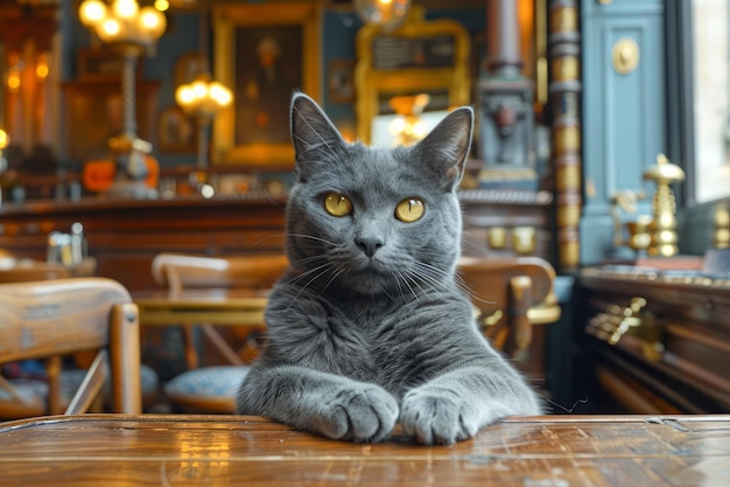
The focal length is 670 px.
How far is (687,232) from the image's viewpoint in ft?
8.66

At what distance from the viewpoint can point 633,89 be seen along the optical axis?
9.77 ft

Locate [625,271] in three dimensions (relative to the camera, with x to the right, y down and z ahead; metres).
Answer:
(0.86, 0.09, 2.21)

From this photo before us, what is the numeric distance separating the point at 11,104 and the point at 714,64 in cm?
808

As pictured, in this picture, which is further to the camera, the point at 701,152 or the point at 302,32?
the point at 302,32

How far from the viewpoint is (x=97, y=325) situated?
1020 millimetres

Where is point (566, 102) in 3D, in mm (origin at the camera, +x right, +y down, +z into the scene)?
(904, -634, 3006)

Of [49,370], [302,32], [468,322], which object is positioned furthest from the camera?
[302,32]

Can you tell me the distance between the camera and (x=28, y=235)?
151 inches

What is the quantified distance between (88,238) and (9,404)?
2.11 m

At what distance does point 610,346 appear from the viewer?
2.58 m

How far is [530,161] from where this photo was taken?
11.0 feet

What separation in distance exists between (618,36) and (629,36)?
0.04 meters

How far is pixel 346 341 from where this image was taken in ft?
2.78

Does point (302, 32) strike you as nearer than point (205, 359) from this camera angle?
No

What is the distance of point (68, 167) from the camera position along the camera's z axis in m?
8.29

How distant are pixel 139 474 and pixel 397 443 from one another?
0.23 meters

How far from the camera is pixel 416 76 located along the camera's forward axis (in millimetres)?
7914

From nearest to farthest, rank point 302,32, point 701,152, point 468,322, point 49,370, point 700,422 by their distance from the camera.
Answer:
point 700,422, point 468,322, point 49,370, point 701,152, point 302,32

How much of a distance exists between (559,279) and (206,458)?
2.46 meters

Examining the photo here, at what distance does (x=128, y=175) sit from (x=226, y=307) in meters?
2.52

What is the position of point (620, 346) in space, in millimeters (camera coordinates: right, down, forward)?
(884, 354, 2311)

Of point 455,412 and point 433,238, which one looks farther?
point 433,238
